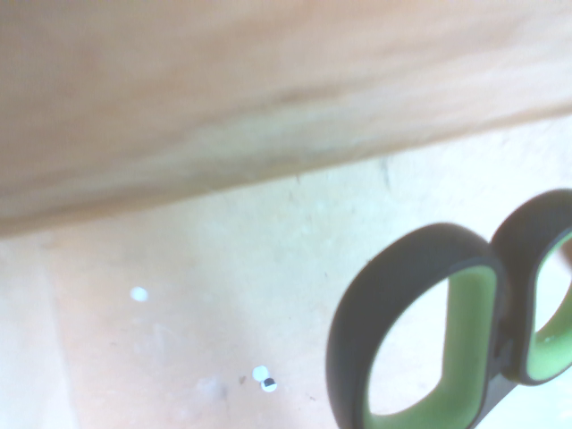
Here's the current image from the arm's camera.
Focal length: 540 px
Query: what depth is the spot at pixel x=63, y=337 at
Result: around 12.4 in
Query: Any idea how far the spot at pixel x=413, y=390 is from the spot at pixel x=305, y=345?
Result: around 2.8 in
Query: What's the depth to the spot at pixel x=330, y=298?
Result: around 12.5 in
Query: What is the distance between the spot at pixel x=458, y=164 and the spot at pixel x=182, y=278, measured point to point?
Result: around 6.9 in
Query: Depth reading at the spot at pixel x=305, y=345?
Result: around 12.4 in
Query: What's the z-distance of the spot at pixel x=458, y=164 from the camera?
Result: around 12.6 in
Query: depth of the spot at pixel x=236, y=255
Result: around 12.5 in
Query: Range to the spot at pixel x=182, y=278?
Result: around 12.5 in
